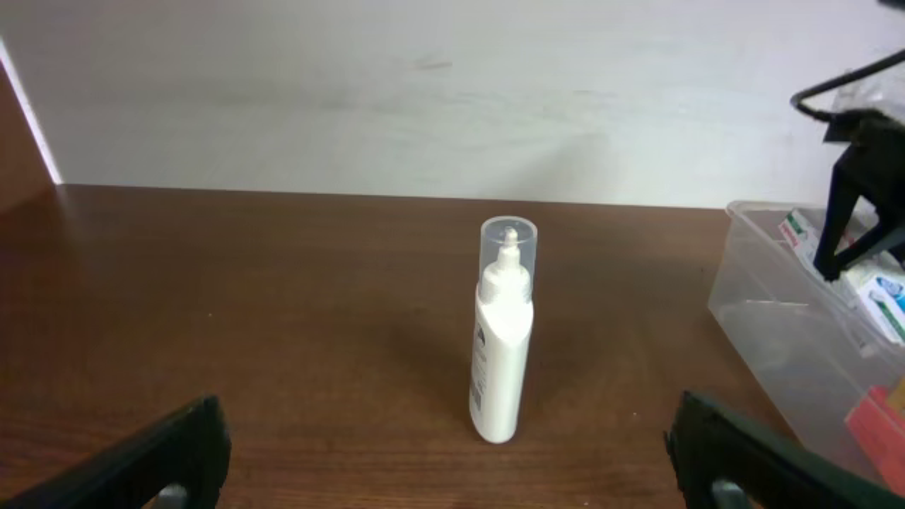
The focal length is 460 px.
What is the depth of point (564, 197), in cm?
62.2
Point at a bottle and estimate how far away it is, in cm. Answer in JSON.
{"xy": [504, 306], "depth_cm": 24.5}
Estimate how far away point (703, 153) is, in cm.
58.6
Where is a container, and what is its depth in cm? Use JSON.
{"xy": [818, 355], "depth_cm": 28.1}
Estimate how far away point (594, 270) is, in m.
0.47
